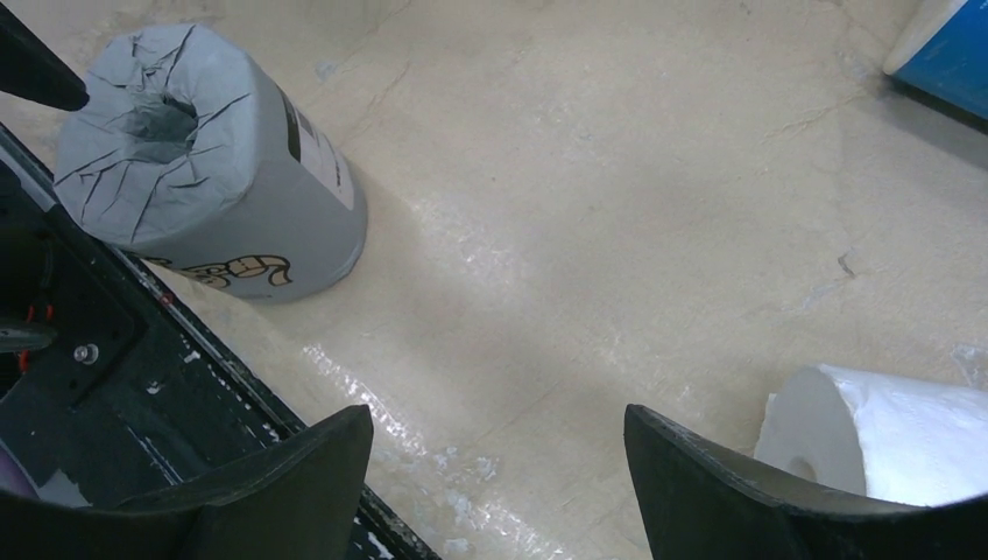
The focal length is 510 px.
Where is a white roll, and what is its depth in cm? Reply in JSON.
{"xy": [876, 434], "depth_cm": 15.7}
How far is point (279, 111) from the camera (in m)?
0.229
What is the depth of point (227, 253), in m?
0.229
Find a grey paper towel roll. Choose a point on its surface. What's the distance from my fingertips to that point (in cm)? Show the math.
Where the fingertips would meet: at (494, 411), depth ~ 14.6 cm
Grey paper towel roll: at (204, 180), depth ~ 20.6 cm
Ahead = object depth - fingertip depth = 20.6 - 14.6 = 6.0 cm
Right of the fingertips ~ -12.0 cm
Down from the fingertips ~ -7.9 cm
Total distance = sqrt(ahead**2 + right**2 + down**2) = sqrt(6.0**2 + (-12.0)**2 + (-7.9)**2) = 15.6 cm
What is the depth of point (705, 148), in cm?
28.8
